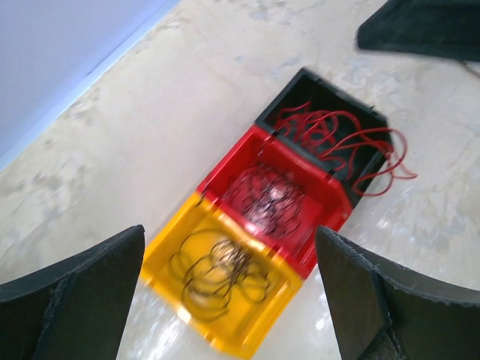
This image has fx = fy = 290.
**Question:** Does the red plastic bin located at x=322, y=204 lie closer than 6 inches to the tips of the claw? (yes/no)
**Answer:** no

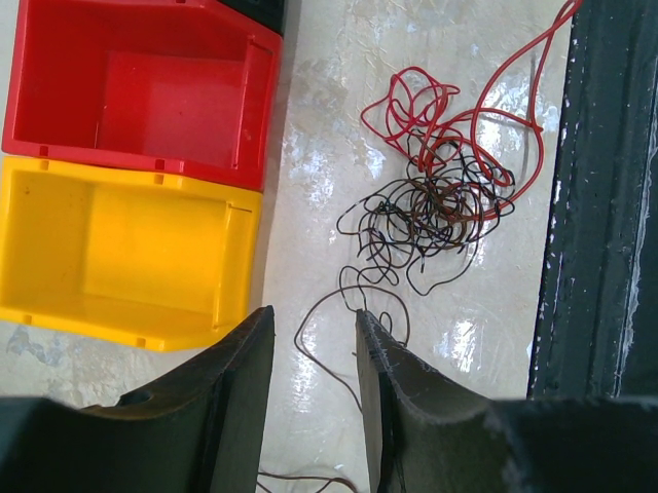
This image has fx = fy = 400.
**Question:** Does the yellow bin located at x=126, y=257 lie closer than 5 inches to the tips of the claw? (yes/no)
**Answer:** no

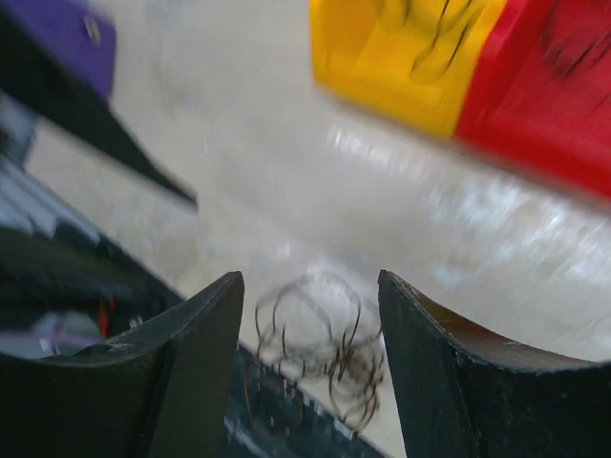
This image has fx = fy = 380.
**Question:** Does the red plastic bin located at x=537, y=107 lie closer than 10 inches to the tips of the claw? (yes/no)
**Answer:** yes

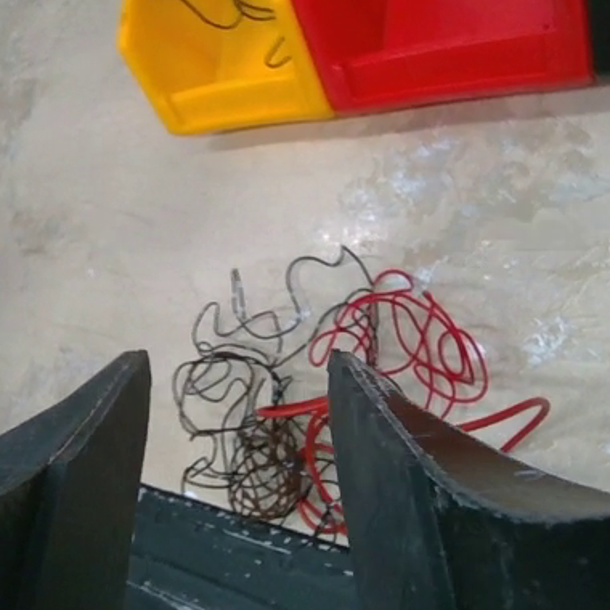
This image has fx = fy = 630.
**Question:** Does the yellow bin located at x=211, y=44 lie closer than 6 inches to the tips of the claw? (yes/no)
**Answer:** no

